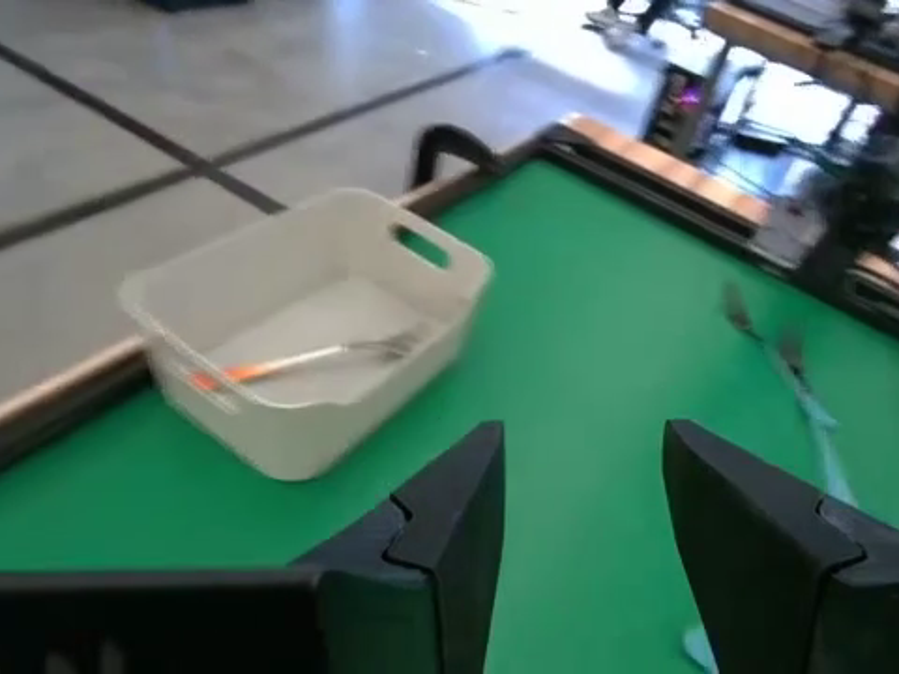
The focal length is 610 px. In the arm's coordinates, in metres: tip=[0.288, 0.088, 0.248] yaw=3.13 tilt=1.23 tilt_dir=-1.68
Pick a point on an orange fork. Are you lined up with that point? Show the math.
Orange fork: pixel (300, 360)
Spot straight below the gripper: below the picture
Gap right in the picture ≈ -0.115 m
Gap up in the picture ≈ 0.240 m
Picture right, in the arm's axes = (cos(yaw), sin(yaw)) = (cos(3.13), sin(3.13)) = (-1.000, 0.012)
Picture up, in the arm's axes = (-sin(yaw), cos(yaw)) = (-0.012, -1.000)
Move = gap right * picture right + gap up * picture up = -0.115 * (-1.000, 0.012) + 0.240 * (-0.012, -1.000) = (0.112, -0.241) m
New position = tip + move = (0.288, 0.088) + (0.112, -0.241) = (0.400, -0.153) m
Length of the move = sqrt(0.112^2 + (-0.241)^2) = 0.266 m
Lined up (within 0.02 m)? 0.266 >= 0.02, so no
